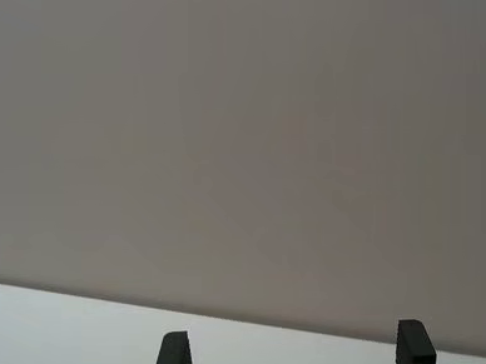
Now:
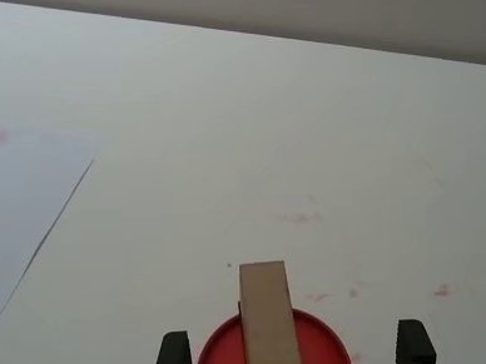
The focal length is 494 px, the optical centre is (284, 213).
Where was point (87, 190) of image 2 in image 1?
out of view
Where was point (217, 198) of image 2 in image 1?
out of view
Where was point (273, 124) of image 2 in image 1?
out of view
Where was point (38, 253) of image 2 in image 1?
out of view
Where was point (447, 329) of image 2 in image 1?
out of view
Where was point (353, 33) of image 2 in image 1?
hidden
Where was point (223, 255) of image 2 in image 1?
out of view
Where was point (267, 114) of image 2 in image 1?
out of view
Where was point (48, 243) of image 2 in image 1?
out of view
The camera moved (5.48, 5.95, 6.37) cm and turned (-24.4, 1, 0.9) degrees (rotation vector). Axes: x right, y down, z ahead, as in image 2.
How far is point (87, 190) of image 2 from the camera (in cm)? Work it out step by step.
Same point in image 1: out of view, so can't triangulate
Depth ~ 28.1 cm
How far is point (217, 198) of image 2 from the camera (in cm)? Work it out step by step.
Same point in image 1: out of view, so can't triangulate
Depth ~ 28.1 cm
